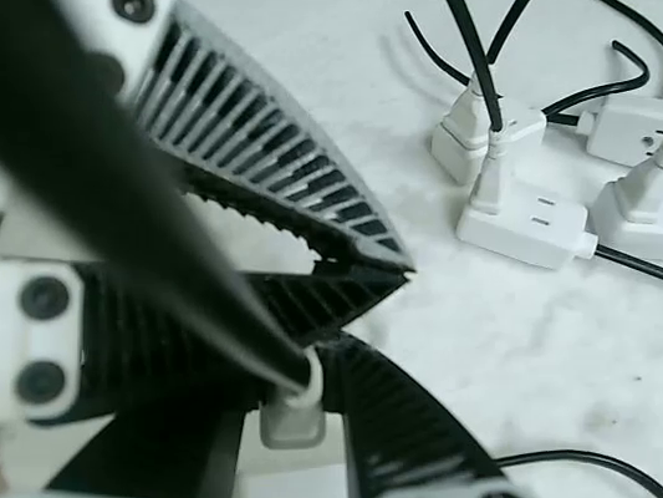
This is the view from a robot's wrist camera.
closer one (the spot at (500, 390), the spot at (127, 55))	spot at (127, 55)
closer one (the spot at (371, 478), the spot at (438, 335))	spot at (371, 478)
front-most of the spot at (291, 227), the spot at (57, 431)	spot at (291, 227)
